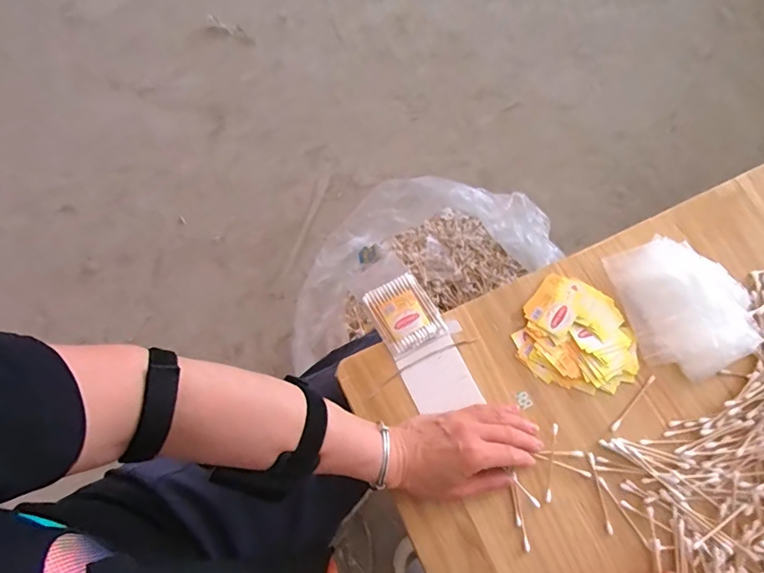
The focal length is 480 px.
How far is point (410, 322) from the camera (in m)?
0.494
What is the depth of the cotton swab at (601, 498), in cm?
44.5
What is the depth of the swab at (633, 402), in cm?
46.9
